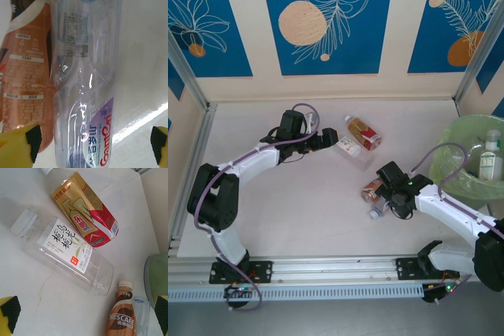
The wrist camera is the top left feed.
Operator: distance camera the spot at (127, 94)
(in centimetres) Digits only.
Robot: 13.9
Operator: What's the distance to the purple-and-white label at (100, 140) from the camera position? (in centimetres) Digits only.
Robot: 10.9
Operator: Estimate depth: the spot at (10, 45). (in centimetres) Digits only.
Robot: 11.3
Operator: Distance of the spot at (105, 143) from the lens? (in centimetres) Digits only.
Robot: 11.2
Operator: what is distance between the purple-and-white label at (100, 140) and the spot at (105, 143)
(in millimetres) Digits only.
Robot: 6
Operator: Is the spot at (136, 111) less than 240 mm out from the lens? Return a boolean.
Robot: True
